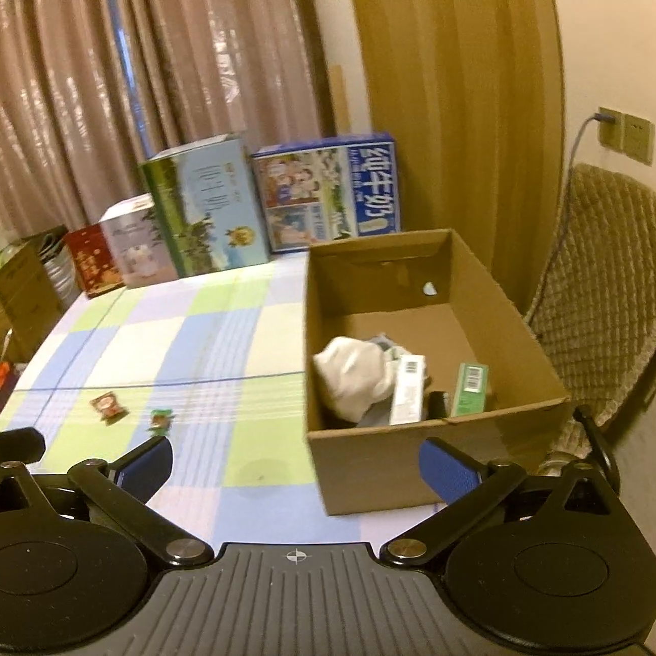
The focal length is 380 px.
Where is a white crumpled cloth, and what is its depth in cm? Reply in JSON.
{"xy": [352, 374], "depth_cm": 36.9}
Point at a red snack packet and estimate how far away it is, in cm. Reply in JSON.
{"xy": [108, 406], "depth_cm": 50.5}
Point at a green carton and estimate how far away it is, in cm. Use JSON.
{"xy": [472, 389], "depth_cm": 36.1}
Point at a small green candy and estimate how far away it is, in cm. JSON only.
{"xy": [159, 419], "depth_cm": 47.8}
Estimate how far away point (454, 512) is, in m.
0.07
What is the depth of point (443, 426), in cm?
25.4
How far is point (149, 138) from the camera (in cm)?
135.1
